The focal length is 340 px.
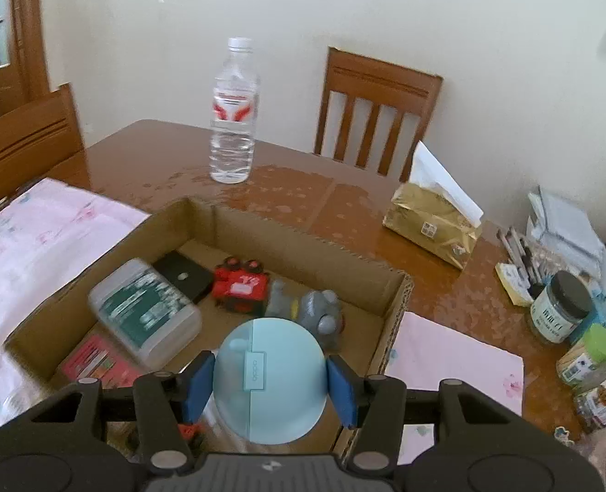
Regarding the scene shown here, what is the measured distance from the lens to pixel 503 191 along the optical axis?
1115 mm

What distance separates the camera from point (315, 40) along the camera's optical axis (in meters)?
1.038

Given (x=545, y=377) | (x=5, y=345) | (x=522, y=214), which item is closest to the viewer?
(x=5, y=345)

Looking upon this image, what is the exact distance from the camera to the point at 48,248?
1.136 feet

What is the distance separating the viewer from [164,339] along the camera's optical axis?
9.20 inches

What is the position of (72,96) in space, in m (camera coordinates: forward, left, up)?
(0.519, 0.444, 0.313)

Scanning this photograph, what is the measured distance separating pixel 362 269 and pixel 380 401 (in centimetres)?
24.2

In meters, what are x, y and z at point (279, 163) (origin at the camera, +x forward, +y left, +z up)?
(0.579, 0.039, 0.143)

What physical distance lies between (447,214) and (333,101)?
2.732 ft

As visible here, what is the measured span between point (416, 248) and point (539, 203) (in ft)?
2.706

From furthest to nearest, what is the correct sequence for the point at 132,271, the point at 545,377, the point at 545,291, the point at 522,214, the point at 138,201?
the point at 522,214 → the point at 138,201 → the point at 545,291 → the point at 545,377 → the point at 132,271

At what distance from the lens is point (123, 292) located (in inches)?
9.88

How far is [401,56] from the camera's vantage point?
38.62 inches

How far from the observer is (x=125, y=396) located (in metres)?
0.083

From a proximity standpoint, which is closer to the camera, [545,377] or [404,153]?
[545,377]

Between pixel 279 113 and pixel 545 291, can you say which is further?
pixel 279 113

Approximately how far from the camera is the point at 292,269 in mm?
351

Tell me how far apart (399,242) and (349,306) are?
160mm

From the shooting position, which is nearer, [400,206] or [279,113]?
[400,206]

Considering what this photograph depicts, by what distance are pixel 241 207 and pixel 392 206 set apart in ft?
0.679

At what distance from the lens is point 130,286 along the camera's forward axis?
0.256 m

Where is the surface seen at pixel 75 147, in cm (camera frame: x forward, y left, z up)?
(56.6, 45.4, 21.5)

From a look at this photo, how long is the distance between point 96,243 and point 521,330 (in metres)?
0.551
